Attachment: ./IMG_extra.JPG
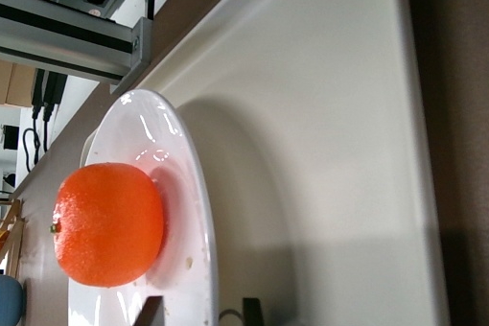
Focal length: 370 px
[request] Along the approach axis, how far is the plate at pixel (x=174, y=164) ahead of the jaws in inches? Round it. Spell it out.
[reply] Two inches.
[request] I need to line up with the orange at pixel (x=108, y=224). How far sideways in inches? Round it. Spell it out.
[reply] Left: two inches.
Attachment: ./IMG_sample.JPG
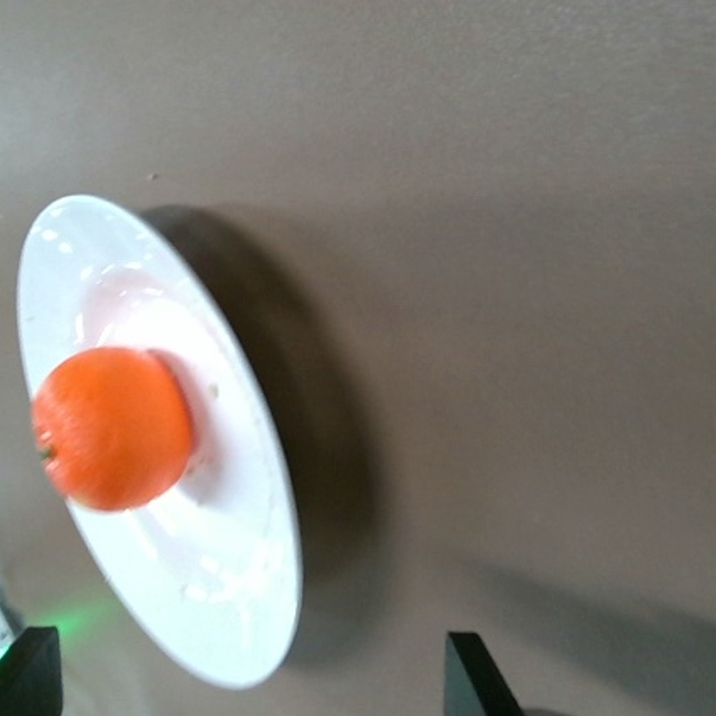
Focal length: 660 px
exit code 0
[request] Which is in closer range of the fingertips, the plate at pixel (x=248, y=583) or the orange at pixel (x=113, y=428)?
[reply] The plate.
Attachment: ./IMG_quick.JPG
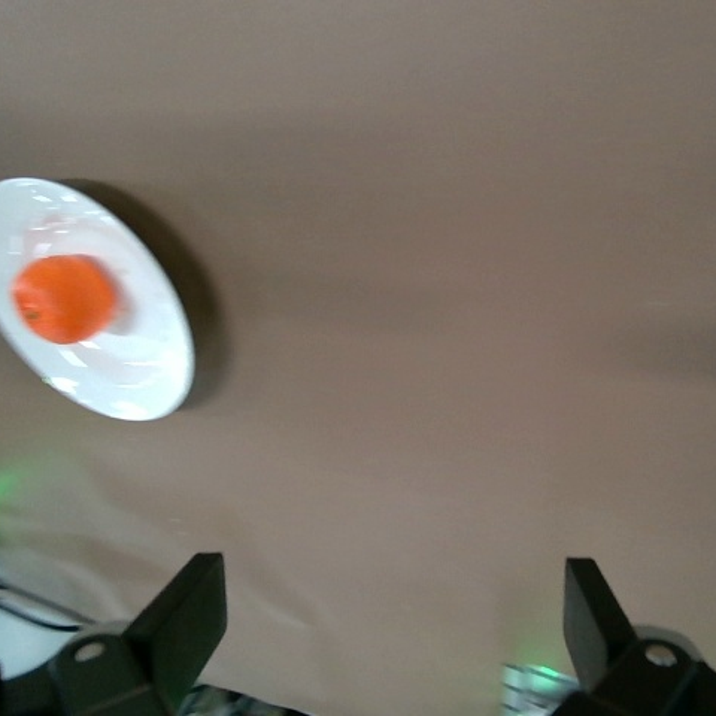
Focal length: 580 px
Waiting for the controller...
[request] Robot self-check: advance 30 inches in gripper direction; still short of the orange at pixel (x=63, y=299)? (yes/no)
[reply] No.
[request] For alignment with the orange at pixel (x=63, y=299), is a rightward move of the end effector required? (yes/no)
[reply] No.
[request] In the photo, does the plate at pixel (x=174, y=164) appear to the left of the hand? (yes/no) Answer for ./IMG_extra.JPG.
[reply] Yes.
